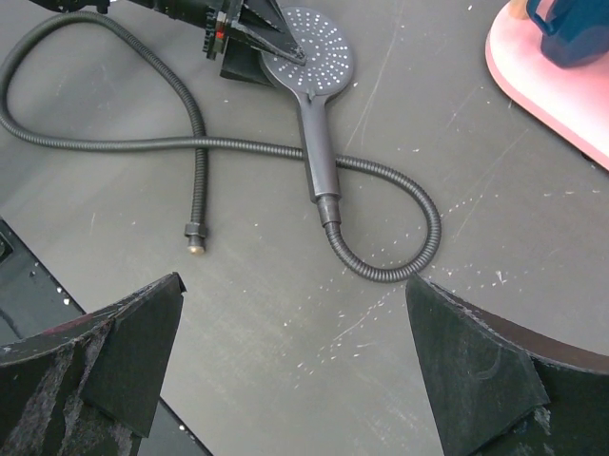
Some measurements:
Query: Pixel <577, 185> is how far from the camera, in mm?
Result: 392 millimetres
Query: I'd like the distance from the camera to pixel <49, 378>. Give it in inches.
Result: 2.7 inches
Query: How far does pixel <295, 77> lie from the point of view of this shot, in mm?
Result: 406 millimetres
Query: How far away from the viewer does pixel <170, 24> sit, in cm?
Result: 50.6 centimetres
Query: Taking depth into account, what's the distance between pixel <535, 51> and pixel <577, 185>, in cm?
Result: 15.7 centimetres
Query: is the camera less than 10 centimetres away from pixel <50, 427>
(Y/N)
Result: Y
